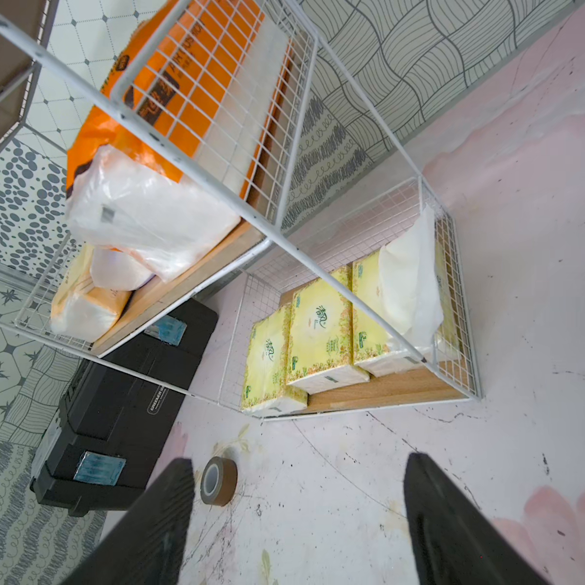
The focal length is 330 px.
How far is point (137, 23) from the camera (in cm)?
44.0
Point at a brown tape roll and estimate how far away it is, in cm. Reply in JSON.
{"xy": [220, 474], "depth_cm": 46.2}
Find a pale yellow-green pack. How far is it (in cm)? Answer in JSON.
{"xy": [269, 399], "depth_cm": 40.6}
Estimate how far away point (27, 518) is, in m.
0.67
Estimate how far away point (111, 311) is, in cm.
28.3
